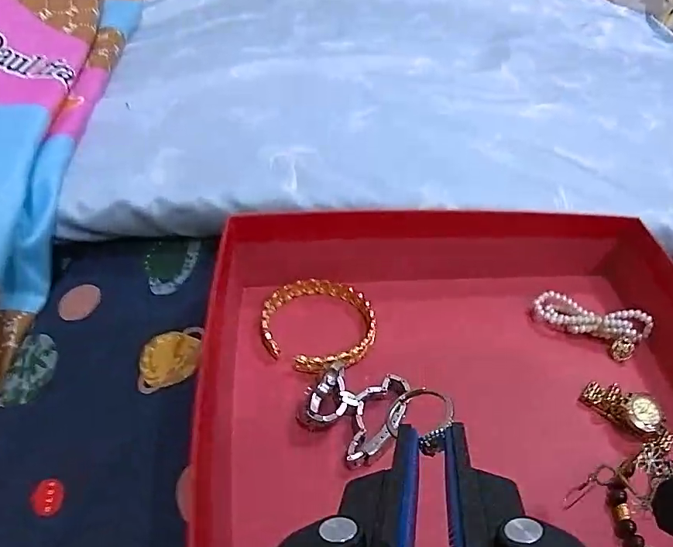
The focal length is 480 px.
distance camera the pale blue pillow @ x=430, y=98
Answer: 37.6 cm
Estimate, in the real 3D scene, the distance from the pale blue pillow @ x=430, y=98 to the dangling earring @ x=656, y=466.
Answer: 32.2 cm
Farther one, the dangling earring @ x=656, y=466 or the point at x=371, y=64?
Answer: the point at x=371, y=64
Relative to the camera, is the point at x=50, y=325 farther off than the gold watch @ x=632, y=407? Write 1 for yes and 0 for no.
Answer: 1
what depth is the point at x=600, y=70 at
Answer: 53.4 cm
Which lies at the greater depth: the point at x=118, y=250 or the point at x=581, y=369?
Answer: the point at x=118, y=250
